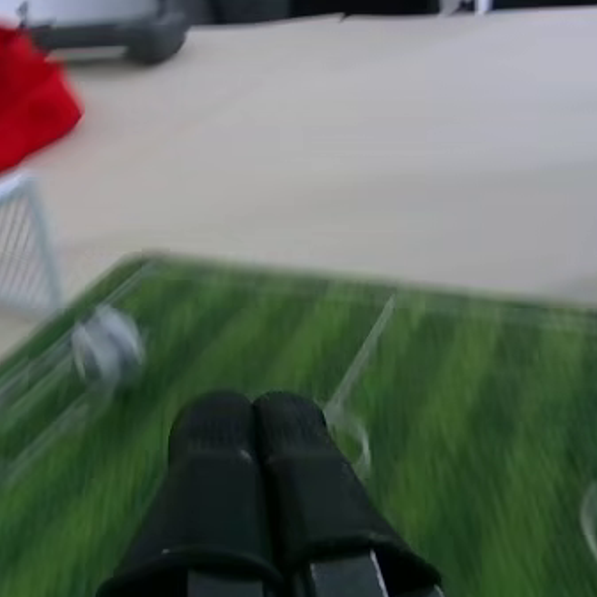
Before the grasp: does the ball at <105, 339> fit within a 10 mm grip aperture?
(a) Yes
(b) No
b
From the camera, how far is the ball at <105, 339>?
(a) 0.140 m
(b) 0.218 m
b
